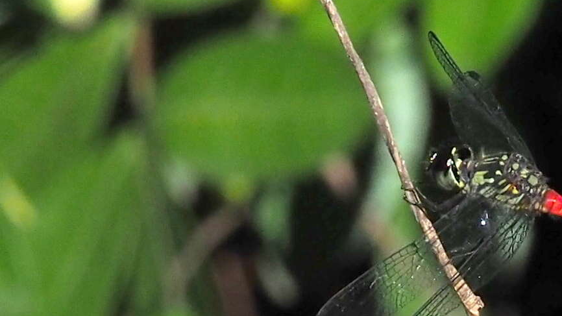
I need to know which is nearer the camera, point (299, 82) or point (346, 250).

point (299, 82)

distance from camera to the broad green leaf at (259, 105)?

217 mm

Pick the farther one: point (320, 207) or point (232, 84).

point (320, 207)

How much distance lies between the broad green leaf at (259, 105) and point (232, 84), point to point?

5 mm

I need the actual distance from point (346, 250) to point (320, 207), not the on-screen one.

8 mm

